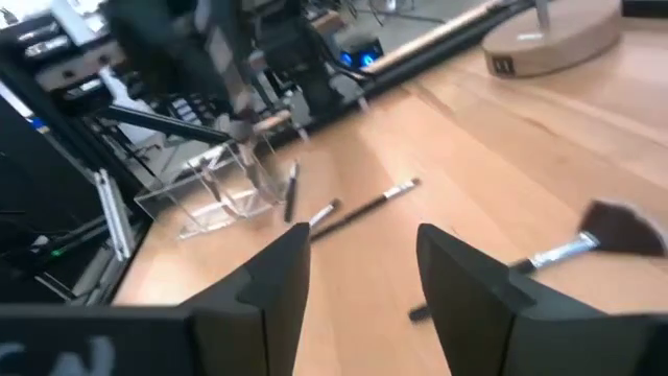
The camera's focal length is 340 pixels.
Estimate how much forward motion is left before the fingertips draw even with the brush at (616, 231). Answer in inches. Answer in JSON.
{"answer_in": 3.5}
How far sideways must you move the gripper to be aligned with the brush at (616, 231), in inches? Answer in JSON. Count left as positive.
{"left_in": -6.5}
